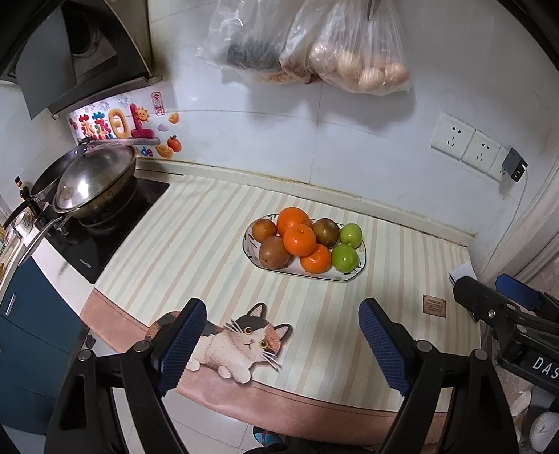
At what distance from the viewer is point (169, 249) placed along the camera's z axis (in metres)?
0.495

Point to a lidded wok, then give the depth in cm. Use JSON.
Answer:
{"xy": [94, 181], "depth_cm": 42.4}

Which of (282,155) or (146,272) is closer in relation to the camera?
(146,272)

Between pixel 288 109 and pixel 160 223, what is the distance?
1.433 ft

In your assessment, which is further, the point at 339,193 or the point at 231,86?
the point at 339,193

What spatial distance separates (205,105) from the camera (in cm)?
49.3

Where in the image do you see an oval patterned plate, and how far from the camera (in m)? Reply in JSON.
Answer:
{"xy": [347, 279], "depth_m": 0.424}

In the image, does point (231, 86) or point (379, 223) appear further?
point (379, 223)

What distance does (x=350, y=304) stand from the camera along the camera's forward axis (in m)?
0.415

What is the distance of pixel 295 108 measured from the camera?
0.444 m

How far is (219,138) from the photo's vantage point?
56.3 cm

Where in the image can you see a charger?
(515, 166)

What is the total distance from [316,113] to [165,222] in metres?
0.467

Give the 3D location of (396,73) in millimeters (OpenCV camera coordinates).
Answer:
(186, -250, 260)

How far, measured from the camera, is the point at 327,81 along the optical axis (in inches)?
12.80

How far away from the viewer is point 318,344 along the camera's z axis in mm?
363

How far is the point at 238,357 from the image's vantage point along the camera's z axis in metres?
0.343

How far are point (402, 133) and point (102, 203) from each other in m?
0.739

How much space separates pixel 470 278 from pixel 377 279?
14.92 inches

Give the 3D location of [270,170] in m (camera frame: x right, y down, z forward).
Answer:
(-0.026, -0.156, 0.599)
